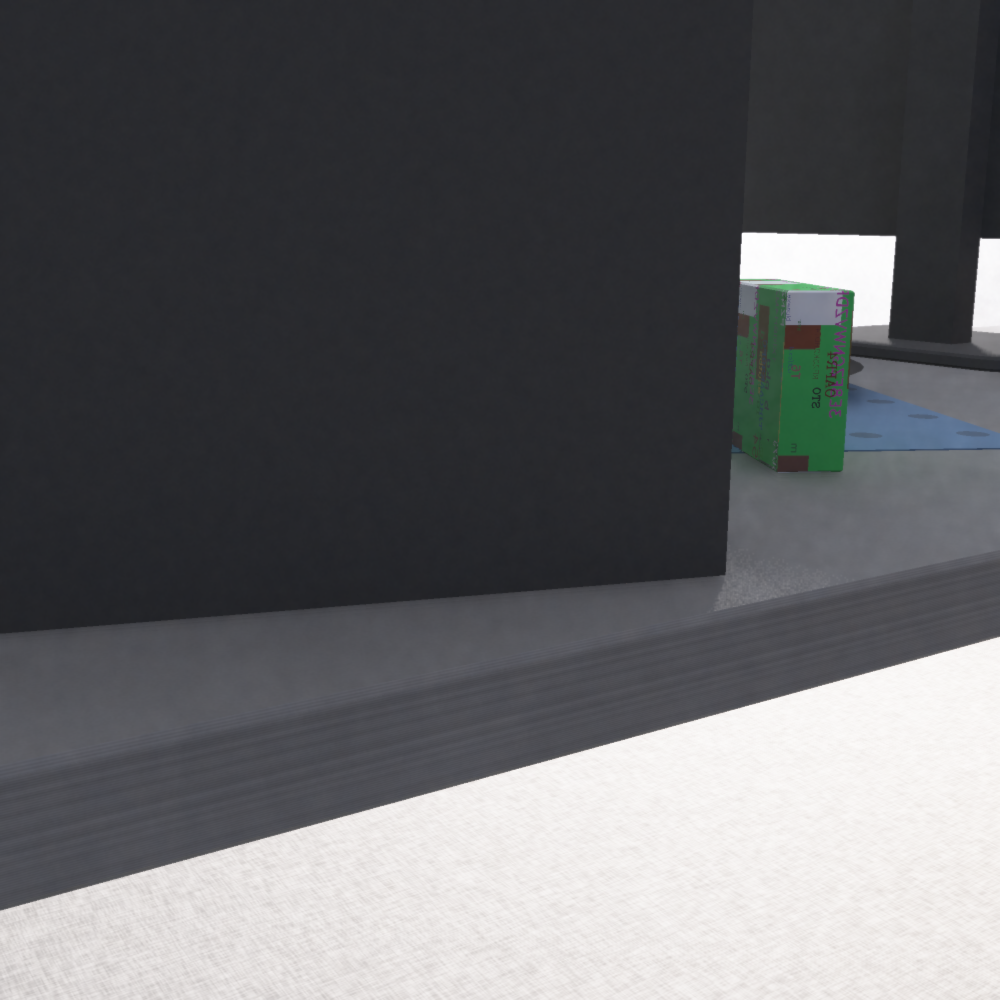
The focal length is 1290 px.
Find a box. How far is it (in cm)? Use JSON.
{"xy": [792, 374], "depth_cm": 50.4}
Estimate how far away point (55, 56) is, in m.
0.289
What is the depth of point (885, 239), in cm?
330.3
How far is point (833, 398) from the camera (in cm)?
50.9
